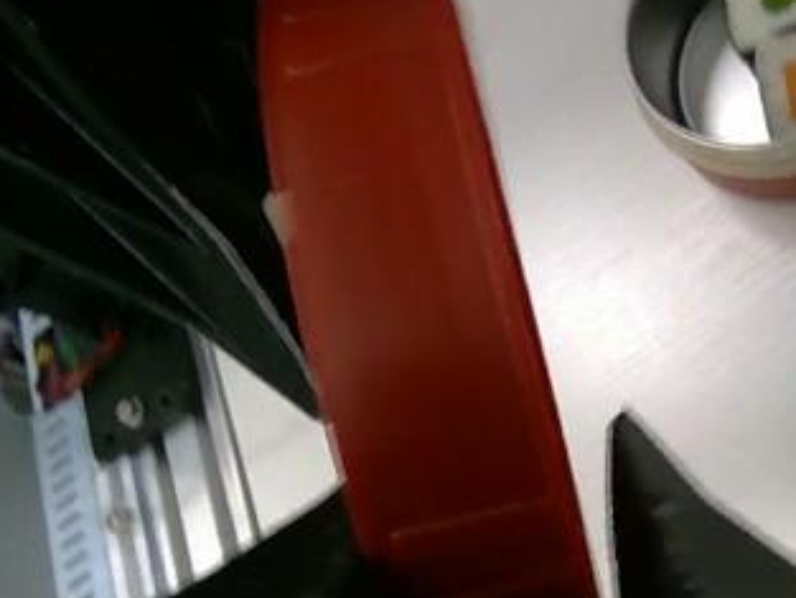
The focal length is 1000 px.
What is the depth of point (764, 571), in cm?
9.1
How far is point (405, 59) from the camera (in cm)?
9.6
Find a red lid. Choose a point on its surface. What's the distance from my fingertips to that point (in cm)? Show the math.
Where the fingertips would meet: at (516, 434), depth ~ 14.9 cm
Red lid: at (392, 215), depth ~ 9.3 cm
Forward = object depth - fingertip depth = 9.3 - 14.9 = -5.6 cm
Right of the fingertips ~ -1.0 cm
Down from the fingertips ~ -2.8 cm
Distance = sqrt(forward**2 + right**2 + down**2) = sqrt((-5.6)**2 + (-1.0)**2 + (-2.8)**2) = 6.3 cm
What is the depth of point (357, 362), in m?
0.09
